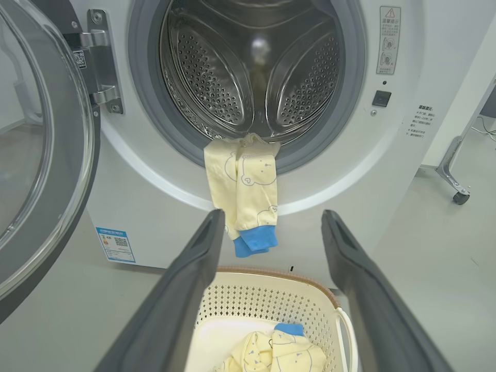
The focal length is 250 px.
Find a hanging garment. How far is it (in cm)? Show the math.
Pixel: (246, 181)
Edge pixels: (212, 200), (277, 191)
Size in the image = √((277 − 212)² + (200 − 191)²) = 66 px
Actual size ≈ 11.9 cm
Depth = focal length × actual size / size in the image = 250 × 11.9 / 66 = 45.1 cm
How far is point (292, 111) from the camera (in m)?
0.753
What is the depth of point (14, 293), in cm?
21.6
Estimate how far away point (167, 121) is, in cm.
40.8
